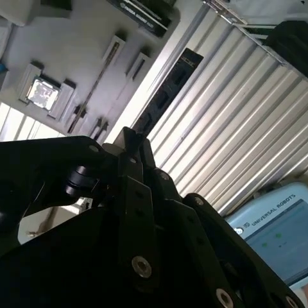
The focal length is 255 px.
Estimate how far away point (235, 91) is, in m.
0.343
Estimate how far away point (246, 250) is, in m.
0.094
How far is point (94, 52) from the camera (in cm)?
31.8
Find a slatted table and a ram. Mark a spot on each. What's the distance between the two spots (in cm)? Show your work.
Slatted table: at (251, 109), depth ≈ 35.4 cm
Ram: at (171, 86), depth ≈ 13.9 cm
Difference in the image plane ≈ 15.7 cm
Depth difference = 35.4 - 13.9 = 21.5 cm
Total distance = √(difference in the image plane² + depth difference²) = √(15.7² + 21.5²) = 26.6 cm
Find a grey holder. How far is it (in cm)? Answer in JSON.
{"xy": [62, 100], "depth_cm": 33.9}
